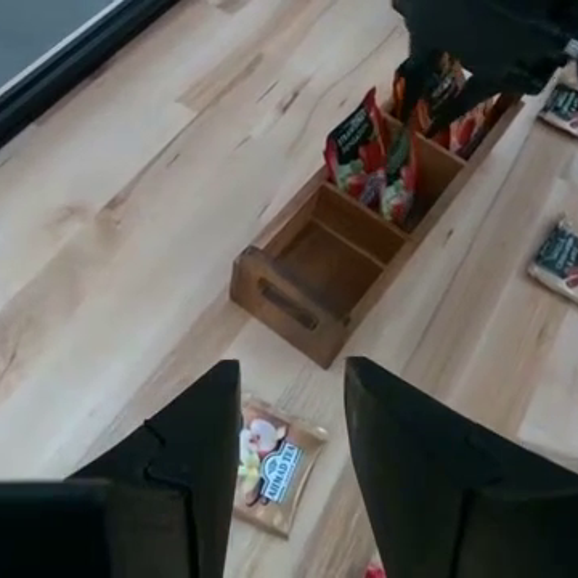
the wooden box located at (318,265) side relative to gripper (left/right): Right.
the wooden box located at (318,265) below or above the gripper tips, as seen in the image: Above.
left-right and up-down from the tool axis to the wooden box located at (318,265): Right by 3.5 cm / down by 4.5 cm.
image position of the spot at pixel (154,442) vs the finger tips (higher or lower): Lower.
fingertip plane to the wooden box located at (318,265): 23.8 cm.
